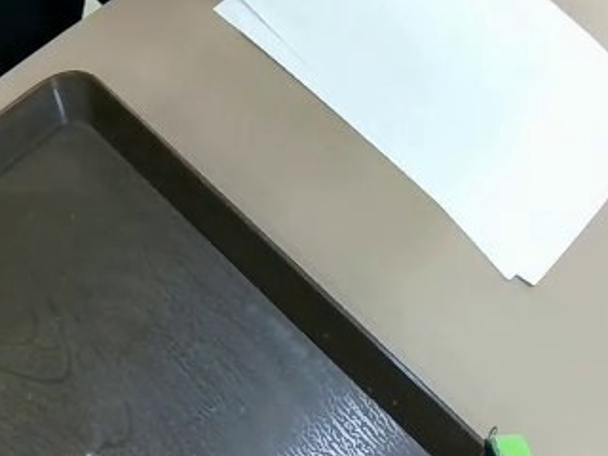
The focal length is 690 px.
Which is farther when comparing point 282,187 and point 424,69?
point 424,69

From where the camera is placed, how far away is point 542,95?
1.564 ft

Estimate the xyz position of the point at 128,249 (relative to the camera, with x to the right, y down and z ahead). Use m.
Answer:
(-0.103, 0.013, 0.393)

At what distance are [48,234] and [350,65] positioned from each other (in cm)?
23.4

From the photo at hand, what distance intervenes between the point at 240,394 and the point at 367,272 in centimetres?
10.5

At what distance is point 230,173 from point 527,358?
0.214 metres

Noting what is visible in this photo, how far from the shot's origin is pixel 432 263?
41.3cm

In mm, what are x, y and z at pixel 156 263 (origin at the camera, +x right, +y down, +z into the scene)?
(-85, 20, 391)

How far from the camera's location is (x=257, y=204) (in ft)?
1.376

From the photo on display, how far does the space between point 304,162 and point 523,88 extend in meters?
0.176

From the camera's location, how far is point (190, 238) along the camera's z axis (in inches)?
15.74

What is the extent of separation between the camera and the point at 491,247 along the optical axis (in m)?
0.421

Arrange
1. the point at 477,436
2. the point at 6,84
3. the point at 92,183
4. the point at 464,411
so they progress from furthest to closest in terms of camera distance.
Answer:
the point at 6,84 → the point at 92,183 → the point at 464,411 → the point at 477,436

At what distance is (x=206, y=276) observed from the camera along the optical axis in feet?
1.282

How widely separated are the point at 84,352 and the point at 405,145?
9.45 inches

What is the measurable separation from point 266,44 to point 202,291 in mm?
190

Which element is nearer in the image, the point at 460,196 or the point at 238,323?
the point at 238,323

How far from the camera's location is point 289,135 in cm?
44.2

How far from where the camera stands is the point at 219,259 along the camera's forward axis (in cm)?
39.5

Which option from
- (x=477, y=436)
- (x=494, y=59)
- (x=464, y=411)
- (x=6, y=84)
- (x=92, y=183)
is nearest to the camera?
(x=477, y=436)

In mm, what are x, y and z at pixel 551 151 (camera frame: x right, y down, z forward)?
(173, -54, 457)

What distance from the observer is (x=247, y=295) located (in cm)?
38.8

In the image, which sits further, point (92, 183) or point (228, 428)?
point (92, 183)
